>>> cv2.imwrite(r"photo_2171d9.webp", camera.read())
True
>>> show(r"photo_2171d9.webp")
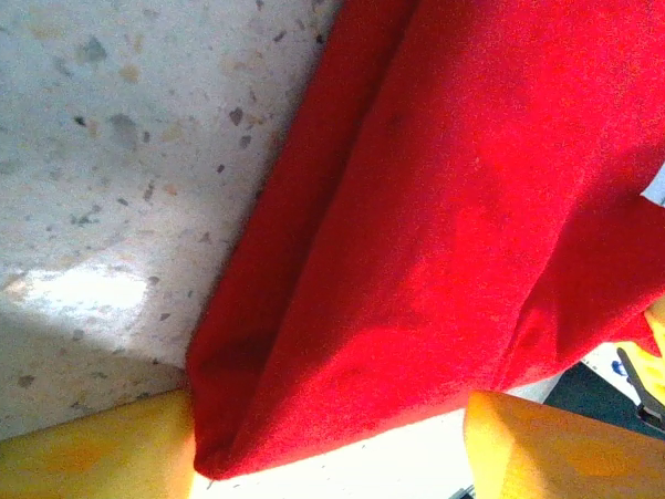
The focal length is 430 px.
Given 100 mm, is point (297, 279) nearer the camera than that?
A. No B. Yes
B
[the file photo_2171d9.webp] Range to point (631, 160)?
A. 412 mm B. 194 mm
B
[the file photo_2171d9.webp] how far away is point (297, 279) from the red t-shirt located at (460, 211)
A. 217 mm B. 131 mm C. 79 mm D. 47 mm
D
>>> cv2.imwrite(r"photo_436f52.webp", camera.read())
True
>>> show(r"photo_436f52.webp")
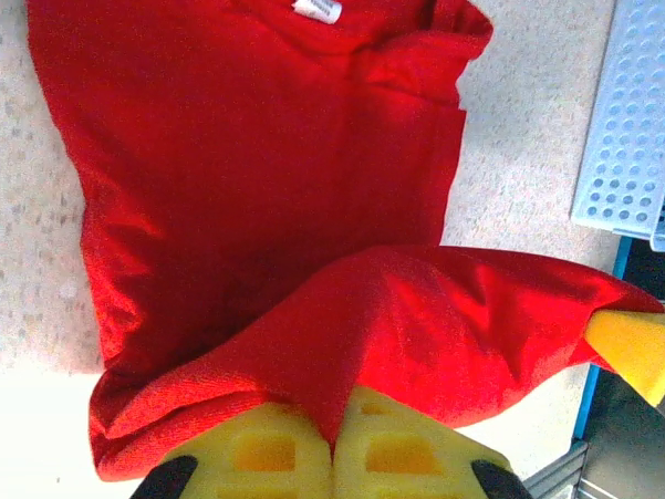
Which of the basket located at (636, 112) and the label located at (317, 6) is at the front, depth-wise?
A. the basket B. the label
B
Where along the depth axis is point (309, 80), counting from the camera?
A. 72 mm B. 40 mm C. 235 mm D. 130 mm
C
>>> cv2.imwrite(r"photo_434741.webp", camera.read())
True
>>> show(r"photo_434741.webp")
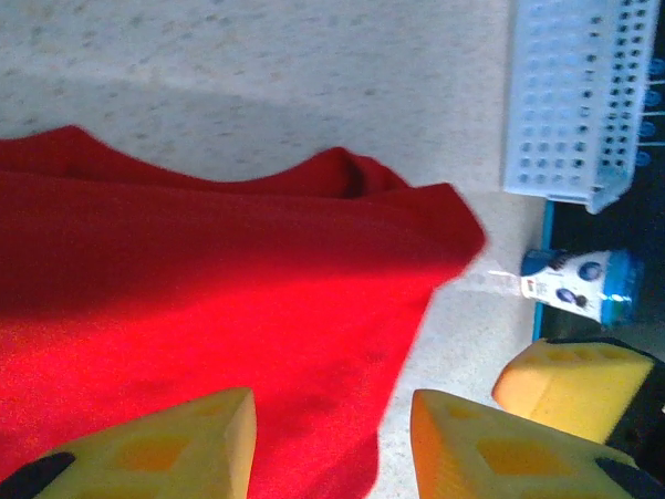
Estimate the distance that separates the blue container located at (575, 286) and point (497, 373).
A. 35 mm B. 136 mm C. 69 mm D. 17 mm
B
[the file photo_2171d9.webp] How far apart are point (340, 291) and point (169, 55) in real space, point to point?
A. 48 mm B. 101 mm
A
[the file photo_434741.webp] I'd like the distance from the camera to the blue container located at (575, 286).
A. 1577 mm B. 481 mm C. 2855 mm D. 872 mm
B
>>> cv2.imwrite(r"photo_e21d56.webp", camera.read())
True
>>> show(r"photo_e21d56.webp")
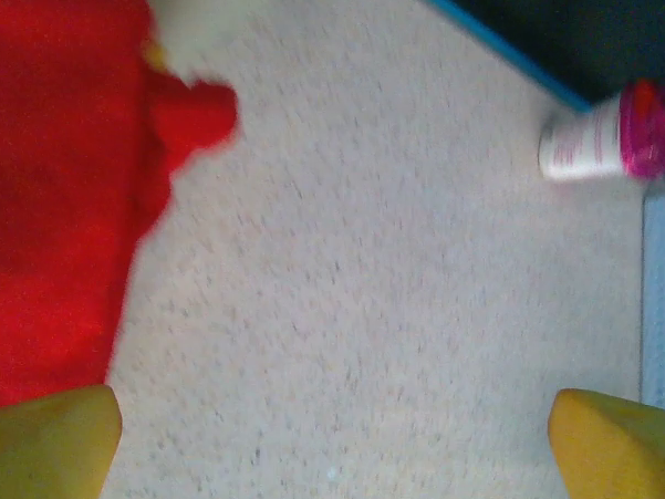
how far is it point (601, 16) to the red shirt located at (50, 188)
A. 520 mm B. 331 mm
A
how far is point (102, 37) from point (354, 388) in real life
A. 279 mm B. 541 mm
A
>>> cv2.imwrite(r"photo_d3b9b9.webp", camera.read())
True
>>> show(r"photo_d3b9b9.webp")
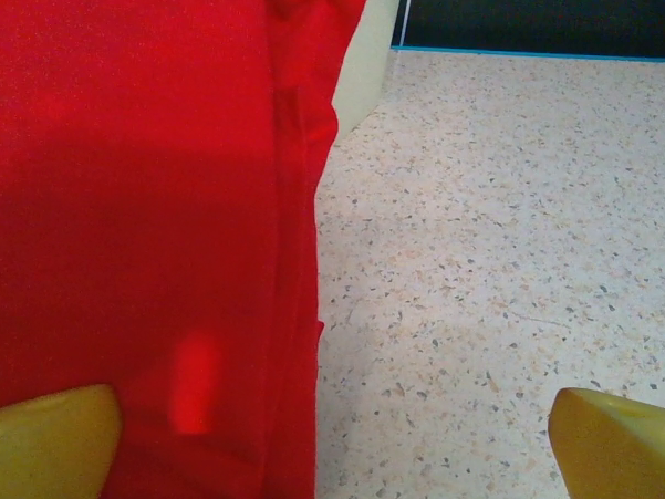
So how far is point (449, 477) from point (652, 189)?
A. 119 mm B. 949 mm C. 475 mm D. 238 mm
D
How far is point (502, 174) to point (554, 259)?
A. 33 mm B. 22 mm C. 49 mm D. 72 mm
D
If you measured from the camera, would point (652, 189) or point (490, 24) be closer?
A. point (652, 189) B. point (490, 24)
A
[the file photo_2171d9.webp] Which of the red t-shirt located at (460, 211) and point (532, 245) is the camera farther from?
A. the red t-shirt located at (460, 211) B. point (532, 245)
B
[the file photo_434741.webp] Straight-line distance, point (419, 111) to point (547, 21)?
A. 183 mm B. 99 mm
A
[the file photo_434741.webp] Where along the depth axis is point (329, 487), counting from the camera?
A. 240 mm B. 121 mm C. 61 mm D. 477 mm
A
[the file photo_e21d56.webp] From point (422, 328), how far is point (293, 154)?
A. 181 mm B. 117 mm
A
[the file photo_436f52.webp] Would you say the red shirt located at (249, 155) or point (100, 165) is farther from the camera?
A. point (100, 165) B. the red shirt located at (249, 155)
B
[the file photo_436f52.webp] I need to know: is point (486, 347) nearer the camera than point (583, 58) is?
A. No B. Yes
B
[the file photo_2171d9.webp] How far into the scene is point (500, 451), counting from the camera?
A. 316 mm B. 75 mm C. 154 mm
B
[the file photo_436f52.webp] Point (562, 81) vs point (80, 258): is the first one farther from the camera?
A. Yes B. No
A
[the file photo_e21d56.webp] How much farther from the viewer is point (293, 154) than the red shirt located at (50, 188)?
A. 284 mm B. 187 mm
B
